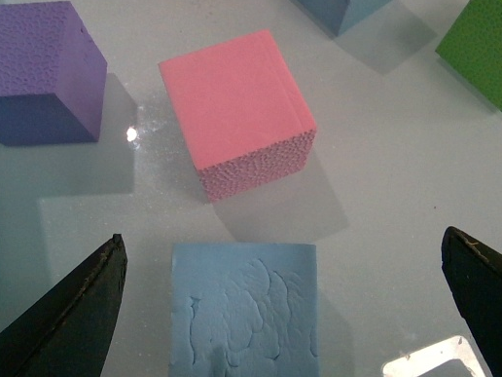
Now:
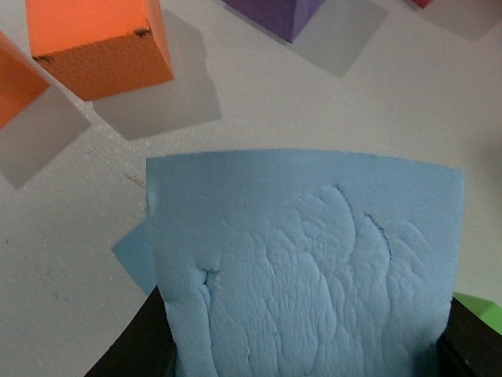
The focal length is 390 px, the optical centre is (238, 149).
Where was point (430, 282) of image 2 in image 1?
moved
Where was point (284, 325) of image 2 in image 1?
moved
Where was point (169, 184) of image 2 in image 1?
moved
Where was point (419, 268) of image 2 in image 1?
moved
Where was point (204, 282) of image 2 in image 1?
moved
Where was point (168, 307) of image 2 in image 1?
on the gripper
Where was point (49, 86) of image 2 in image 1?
out of view
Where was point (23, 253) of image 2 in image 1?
out of view
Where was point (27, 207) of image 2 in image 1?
out of view
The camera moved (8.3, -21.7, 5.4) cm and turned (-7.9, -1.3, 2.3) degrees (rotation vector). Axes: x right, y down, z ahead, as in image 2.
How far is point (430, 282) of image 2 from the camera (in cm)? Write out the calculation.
In image 1: it moved, so can't triangulate
Depth by eye ≈ 6.7 cm
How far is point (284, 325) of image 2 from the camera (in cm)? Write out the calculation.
In image 1: it moved, so can't triangulate
Depth by eye ≈ 6.6 cm
